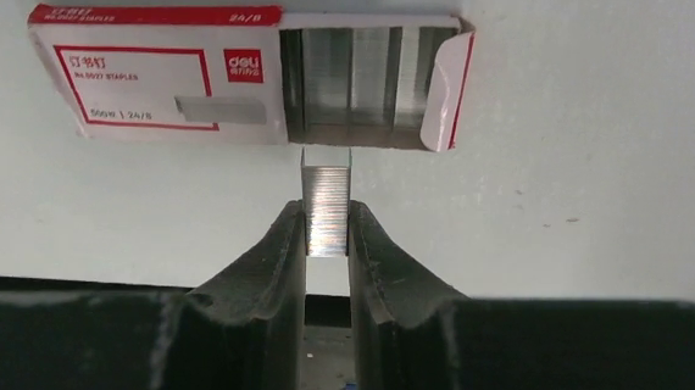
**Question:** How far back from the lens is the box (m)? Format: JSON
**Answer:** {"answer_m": 0.132}

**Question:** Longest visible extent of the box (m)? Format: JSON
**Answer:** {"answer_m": 0.118}

